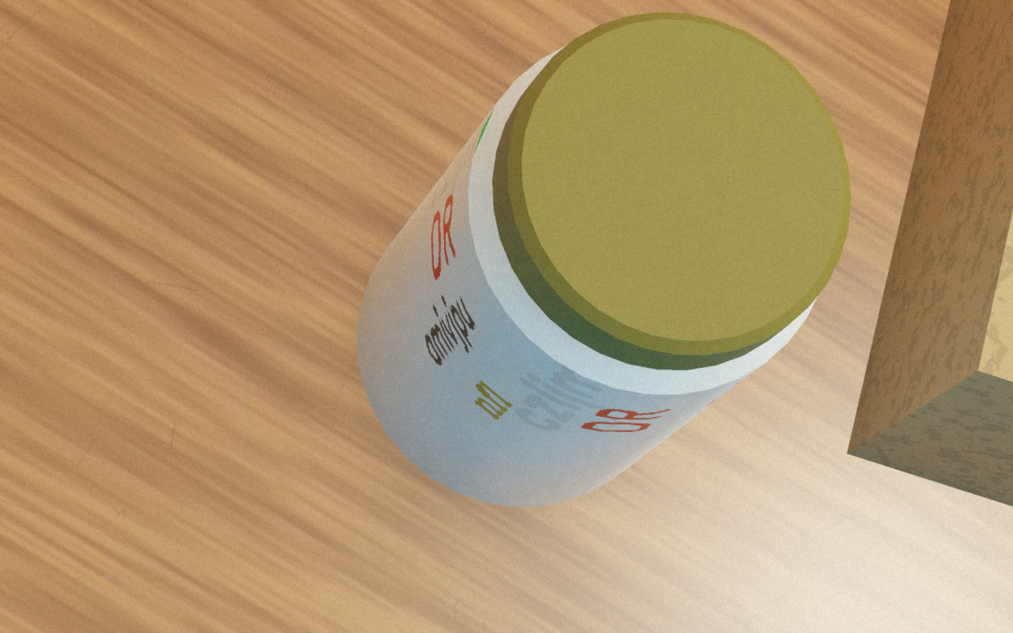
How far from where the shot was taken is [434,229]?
1.988 ft

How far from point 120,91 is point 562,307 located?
0.508 feet

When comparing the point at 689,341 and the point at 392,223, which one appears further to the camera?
the point at 392,223

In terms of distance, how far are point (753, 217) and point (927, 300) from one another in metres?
0.12

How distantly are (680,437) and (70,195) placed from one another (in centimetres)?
13.5

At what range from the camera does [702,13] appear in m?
0.72

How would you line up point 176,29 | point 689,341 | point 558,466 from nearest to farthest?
point 689,341 < point 558,466 < point 176,29

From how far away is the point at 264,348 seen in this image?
0.68 m

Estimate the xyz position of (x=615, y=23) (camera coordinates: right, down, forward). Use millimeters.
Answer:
(19, -50, 574)

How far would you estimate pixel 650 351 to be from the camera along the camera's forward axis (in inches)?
22.15

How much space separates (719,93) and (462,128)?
0.13m

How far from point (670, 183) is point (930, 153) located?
15.5 centimetres

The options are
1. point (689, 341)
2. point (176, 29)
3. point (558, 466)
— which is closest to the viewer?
point (689, 341)

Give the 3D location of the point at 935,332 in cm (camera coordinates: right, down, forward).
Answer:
(8.5, 0.3, 66.4)

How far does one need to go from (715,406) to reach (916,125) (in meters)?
0.08

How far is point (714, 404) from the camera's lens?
0.69 m

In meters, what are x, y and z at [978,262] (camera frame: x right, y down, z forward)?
(0.092, -0.011, 0.650)

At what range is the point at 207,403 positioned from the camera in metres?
0.67

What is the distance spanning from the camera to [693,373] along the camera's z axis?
579 mm

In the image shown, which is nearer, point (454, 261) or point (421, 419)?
point (454, 261)

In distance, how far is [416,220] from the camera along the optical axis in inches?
24.89

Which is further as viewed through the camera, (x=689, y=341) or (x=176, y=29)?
(x=176, y=29)

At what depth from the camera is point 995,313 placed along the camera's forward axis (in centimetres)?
63.3
